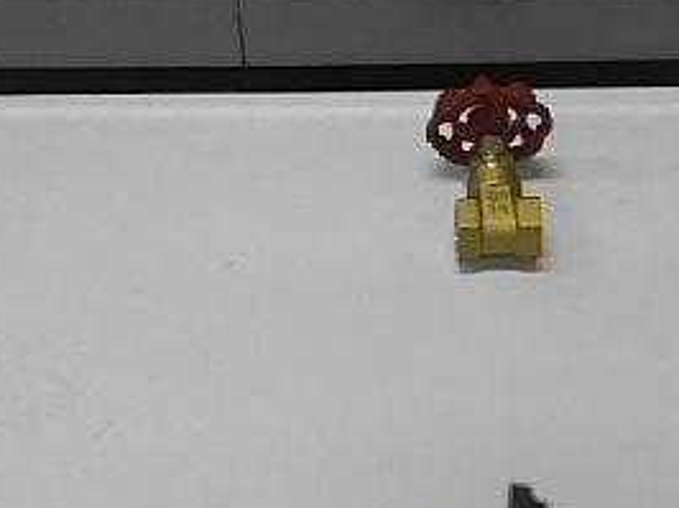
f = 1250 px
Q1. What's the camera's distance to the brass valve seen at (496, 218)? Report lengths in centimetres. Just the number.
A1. 48.3

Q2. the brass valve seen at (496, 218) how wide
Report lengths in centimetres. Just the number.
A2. 2.8

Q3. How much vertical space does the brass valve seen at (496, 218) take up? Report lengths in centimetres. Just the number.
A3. 2.6

